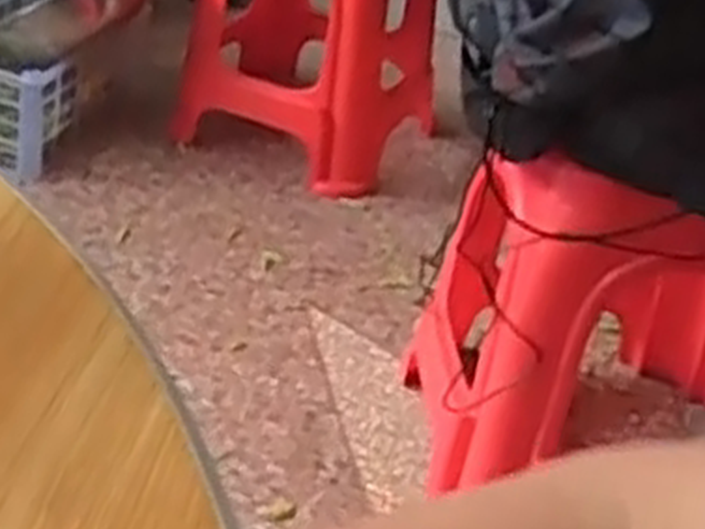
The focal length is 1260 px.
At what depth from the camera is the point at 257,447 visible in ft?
4.928

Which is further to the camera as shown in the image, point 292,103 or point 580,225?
point 292,103

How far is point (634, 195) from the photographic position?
1.243m

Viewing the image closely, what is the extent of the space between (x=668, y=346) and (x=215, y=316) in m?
0.576

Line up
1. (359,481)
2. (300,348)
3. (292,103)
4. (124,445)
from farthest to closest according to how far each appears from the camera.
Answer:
(292,103) → (300,348) → (359,481) → (124,445)

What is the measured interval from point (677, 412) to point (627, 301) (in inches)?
7.18

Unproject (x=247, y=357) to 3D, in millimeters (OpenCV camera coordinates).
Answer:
(-135, 120, 1643)

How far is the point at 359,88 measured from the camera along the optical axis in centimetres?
206.9

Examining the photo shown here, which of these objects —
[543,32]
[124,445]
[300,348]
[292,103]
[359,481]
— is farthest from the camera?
[292,103]

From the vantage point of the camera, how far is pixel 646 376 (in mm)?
1747

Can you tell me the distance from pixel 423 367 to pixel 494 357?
28.4 centimetres

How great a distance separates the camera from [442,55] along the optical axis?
7.351 feet

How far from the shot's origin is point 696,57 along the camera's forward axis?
1.137m

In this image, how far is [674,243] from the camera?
1.266 m

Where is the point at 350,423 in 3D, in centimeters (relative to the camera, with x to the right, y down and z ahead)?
(-0.5, 19.2, 158.7)

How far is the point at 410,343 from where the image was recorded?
1723 mm

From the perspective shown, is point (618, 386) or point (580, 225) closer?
point (580, 225)

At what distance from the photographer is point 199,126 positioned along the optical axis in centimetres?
201.5

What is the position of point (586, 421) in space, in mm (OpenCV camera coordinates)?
(291, 195, 1700)

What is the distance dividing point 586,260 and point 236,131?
858 mm

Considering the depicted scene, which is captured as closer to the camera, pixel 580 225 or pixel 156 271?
pixel 580 225

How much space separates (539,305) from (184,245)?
62.2 cm

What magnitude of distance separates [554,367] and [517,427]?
0.076 m
